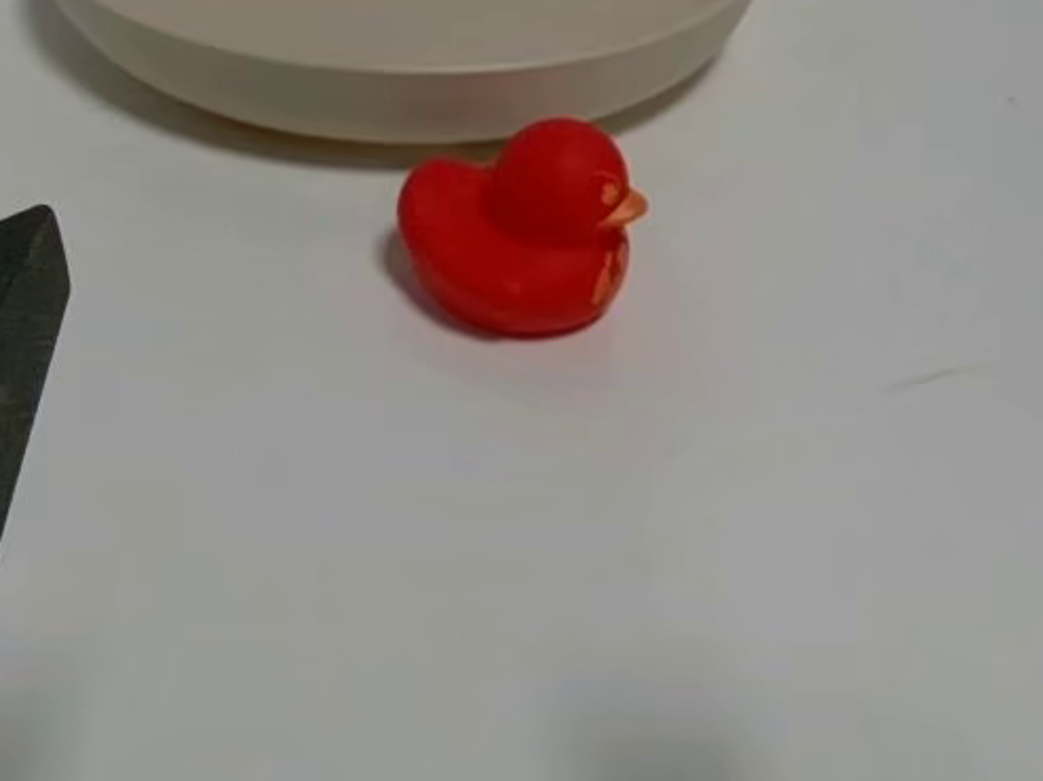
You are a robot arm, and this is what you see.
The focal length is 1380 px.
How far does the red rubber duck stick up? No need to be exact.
The red rubber duck rises 4 cm from the table.
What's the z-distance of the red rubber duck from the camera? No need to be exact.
The camera is separated from the red rubber duck by 28 cm.
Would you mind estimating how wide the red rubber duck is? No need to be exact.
From the image, the width of the red rubber duck is estimated at 5 cm.
